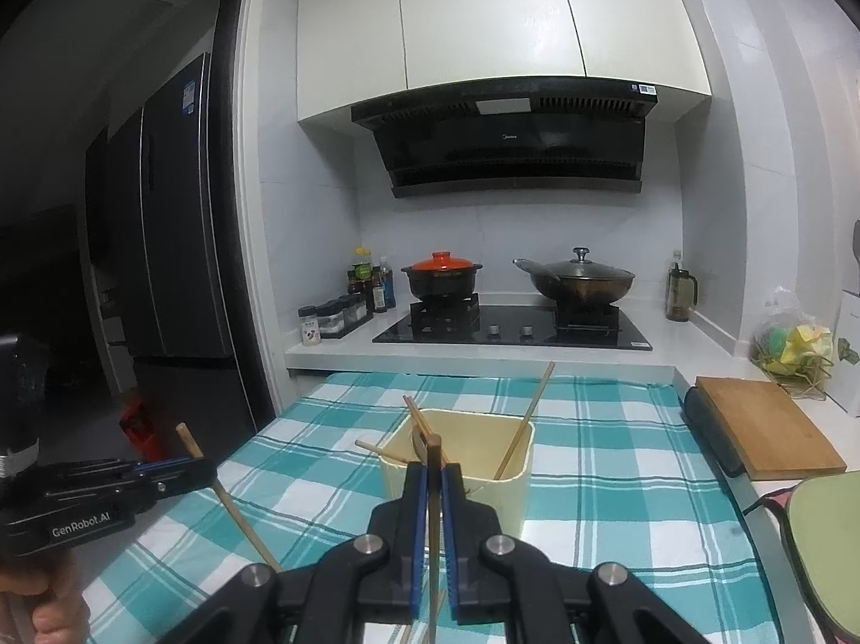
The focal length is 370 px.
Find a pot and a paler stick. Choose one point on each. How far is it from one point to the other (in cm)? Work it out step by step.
Pot: at (445, 277), depth ≈ 101.0 cm
Paler stick: at (511, 445), depth ≈ 42.7 cm
Offset across the image ≈ 36.9 cm
Depth offset = 101.0 - 42.7 = 58.3 cm
Total distance = √(offset across the image² + depth offset²) = √(36.9² + 58.3²) = 69.0 cm
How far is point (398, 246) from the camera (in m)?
1.35
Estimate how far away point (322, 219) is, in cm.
110.8
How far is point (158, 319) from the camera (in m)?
1.07
